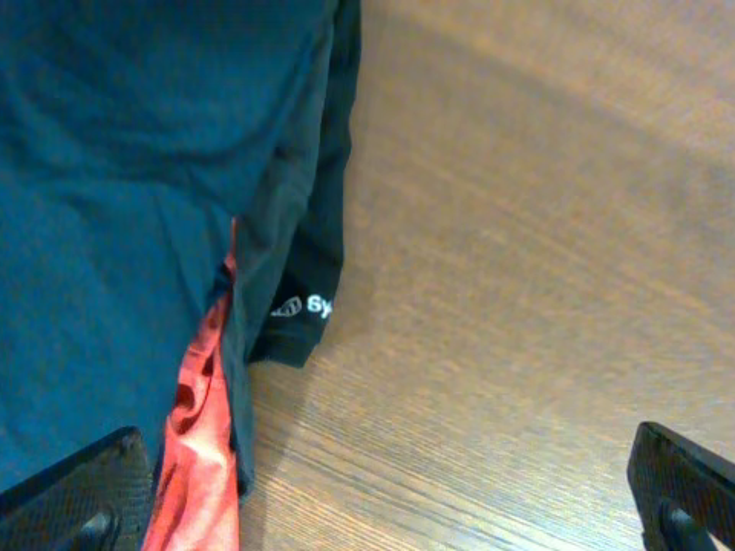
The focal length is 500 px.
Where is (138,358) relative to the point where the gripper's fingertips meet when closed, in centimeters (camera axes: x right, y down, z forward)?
(-11.3, 0.6, 14.8)

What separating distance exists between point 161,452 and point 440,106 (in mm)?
250

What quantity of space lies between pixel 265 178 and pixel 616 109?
20.9cm

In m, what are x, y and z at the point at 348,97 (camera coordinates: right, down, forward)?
(-0.011, -0.104, 0.291)

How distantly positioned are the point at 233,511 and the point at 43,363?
0.123m

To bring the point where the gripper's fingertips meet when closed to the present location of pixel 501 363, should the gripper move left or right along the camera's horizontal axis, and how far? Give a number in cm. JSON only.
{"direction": "right", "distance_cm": 7.4}

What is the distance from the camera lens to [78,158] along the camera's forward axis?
234 mm

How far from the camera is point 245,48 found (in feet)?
0.817

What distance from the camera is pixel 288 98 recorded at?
261 mm

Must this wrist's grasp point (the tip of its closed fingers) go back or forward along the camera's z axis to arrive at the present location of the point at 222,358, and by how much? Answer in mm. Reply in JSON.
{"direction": "forward", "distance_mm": 166}

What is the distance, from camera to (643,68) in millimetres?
289

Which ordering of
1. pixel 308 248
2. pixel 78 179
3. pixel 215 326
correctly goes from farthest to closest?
pixel 308 248 → pixel 215 326 → pixel 78 179

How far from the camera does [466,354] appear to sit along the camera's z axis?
0.286 m

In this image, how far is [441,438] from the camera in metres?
0.284

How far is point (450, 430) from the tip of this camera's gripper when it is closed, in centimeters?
20.2

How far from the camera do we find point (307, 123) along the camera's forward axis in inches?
10.76

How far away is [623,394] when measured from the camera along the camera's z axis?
278 mm

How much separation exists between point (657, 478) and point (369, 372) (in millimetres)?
212

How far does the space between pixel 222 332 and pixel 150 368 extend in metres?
0.037

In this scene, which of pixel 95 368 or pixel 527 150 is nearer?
pixel 95 368

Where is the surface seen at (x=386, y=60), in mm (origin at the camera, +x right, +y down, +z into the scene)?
(12, -130, 299)

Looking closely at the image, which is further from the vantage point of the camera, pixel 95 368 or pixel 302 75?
pixel 302 75

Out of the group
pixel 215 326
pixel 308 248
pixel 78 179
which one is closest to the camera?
pixel 78 179

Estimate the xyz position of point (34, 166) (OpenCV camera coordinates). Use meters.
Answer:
(-0.154, -0.051, 0.237)

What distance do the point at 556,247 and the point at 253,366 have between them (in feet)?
0.625

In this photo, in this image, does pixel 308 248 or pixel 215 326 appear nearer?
pixel 215 326

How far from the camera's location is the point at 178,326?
242 millimetres
